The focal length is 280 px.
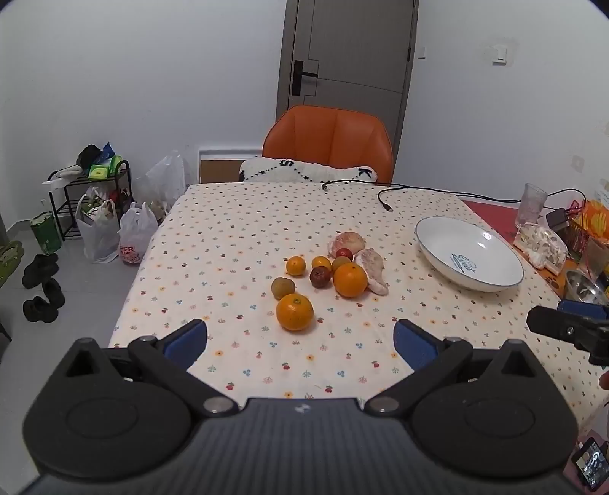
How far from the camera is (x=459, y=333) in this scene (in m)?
0.305

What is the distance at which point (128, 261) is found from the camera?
1.434 meters

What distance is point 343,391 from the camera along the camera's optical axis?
23.8 centimetres

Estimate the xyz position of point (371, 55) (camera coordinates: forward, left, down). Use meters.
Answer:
(1.482, -0.449, -1.309)

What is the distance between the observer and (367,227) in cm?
50.6

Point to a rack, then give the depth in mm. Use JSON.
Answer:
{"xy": [89, 179], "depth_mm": 1368}

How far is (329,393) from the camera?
0.774 ft

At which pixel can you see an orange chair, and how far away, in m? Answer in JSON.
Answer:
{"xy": [329, 143], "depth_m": 1.026}

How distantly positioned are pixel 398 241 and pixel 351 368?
27.9 centimetres

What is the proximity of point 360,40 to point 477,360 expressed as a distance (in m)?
1.971

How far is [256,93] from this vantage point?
155.0 cm

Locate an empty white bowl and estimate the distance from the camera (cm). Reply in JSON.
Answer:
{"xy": [469, 258], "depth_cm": 44.6}

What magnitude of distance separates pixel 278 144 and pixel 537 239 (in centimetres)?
87.7

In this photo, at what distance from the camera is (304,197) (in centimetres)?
59.8

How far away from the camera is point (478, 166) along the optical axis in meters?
1.144

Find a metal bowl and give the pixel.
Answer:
(584, 291)

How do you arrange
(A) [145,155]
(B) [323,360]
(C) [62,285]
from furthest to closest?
(A) [145,155] > (C) [62,285] > (B) [323,360]

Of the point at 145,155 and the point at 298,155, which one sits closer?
the point at 298,155

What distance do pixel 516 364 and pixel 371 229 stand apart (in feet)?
1.443

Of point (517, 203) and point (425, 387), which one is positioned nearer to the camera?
point (425, 387)

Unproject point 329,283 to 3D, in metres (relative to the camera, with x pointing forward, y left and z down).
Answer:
(0.357, -0.033, 0.035)
